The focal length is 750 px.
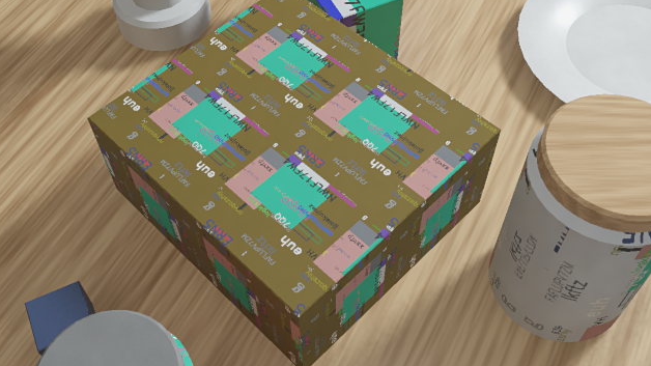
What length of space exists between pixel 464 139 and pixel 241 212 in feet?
0.493

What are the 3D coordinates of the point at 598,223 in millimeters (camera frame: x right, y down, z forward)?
(138, 20, 388)

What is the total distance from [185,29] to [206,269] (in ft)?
0.759

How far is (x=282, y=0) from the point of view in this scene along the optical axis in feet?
1.832

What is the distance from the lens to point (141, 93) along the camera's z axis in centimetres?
50.8

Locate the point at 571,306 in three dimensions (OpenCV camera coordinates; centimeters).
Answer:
(14.5, 7.3, 45.4)

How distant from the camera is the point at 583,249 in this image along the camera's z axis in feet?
1.325

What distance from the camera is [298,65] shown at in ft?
1.709

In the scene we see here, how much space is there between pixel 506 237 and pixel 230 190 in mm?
172

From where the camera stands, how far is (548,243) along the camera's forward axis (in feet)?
1.375

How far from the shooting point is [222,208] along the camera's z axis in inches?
17.94

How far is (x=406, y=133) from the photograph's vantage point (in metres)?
0.487

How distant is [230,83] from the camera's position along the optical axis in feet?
1.681

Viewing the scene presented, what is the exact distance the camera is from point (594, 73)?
0.627 meters

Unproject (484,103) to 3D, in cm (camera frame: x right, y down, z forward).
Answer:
(12.9, -6.5, 61.5)
